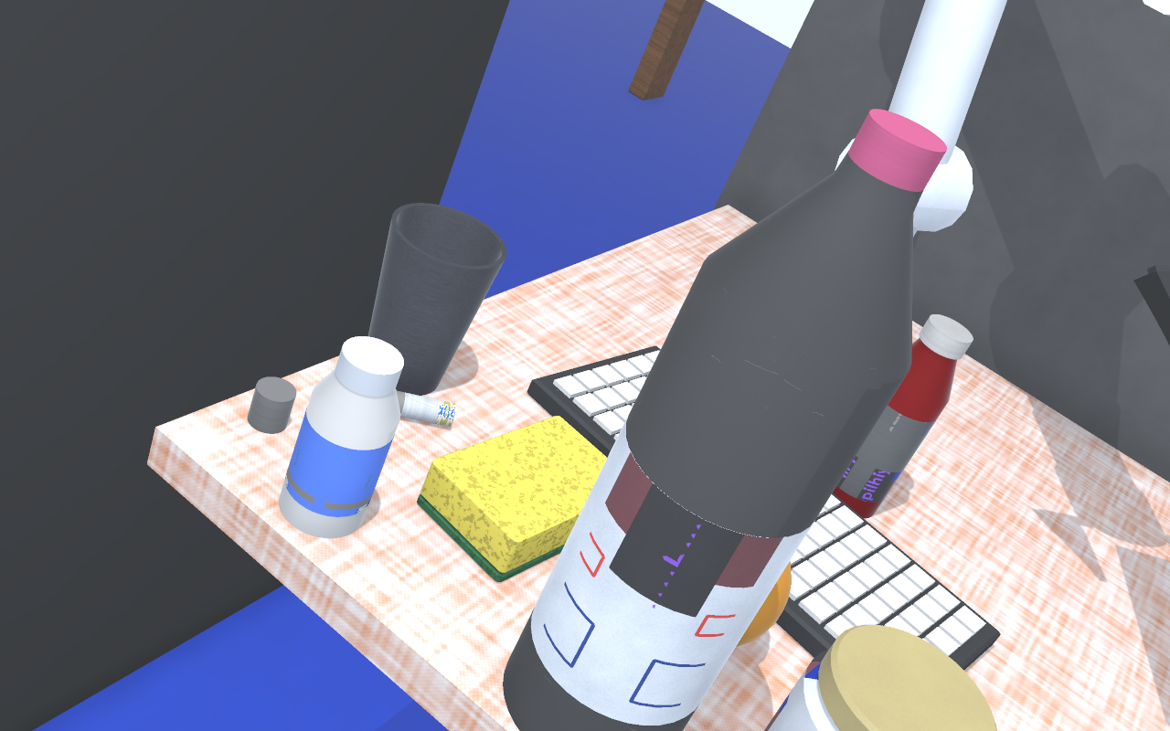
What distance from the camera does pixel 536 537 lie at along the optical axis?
617mm

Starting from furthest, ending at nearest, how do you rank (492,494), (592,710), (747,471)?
(492,494) → (592,710) → (747,471)

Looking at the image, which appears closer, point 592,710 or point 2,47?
point 592,710

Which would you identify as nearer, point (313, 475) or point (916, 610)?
point (313, 475)

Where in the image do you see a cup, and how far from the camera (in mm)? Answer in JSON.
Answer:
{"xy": [432, 288], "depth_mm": 673}

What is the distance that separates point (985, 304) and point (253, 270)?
0.692 meters

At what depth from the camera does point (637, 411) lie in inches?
18.93

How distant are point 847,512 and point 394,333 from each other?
309mm

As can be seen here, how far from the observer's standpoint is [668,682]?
1.663 ft

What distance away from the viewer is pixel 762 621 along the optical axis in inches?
23.88

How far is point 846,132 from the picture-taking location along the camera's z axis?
1.092m

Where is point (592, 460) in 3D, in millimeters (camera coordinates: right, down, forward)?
(4, 54, 683)

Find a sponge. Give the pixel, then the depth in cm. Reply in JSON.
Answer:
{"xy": [513, 494], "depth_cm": 63.1}

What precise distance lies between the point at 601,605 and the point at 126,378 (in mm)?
759

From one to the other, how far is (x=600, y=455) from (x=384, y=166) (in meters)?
0.661

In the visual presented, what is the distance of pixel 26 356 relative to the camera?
99.2cm

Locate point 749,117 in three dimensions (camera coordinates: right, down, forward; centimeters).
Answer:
(57.2, -86.5, 417.3)

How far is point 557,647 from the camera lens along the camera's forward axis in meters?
0.521

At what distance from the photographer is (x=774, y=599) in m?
0.606
